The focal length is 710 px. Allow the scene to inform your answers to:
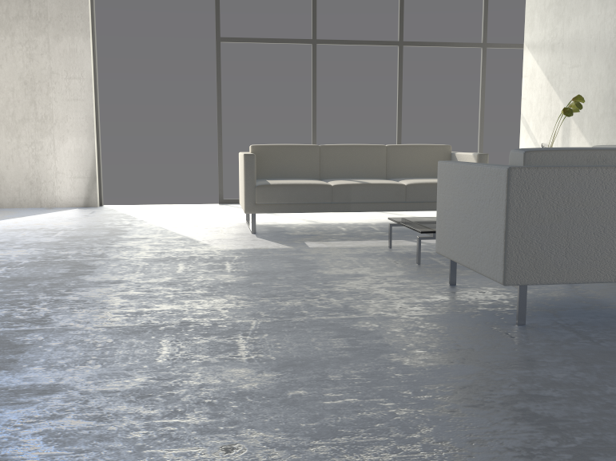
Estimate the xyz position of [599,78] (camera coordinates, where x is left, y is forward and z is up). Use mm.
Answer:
(-2307, 5614, 1203)

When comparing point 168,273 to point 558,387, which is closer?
point 558,387

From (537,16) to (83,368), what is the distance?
5.85m

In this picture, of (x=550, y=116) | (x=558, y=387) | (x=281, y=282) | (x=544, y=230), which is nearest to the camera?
(x=558, y=387)

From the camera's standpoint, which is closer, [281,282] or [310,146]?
[281,282]

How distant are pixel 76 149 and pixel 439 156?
12.2ft

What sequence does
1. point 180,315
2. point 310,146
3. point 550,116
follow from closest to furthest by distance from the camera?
point 180,315 → point 310,146 → point 550,116

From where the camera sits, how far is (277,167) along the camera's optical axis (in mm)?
5824

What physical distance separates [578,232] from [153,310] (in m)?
1.68

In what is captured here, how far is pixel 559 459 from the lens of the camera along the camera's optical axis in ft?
4.99

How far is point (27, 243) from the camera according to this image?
15.7 feet

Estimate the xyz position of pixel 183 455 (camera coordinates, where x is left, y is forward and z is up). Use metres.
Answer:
(0.27, 1.55, -0.50)

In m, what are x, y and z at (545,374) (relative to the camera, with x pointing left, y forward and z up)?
(-0.70, 2.09, -0.43)

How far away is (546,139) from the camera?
6.51 metres

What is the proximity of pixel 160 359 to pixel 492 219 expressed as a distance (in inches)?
52.4

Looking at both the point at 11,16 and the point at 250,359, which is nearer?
the point at 250,359

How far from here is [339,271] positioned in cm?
375

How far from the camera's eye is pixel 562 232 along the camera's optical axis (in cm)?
260

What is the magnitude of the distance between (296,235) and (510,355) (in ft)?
9.88

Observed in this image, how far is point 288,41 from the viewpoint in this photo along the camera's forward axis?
7623 millimetres

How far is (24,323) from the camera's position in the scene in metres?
2.68

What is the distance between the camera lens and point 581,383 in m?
2.01

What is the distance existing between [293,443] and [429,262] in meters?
2.56
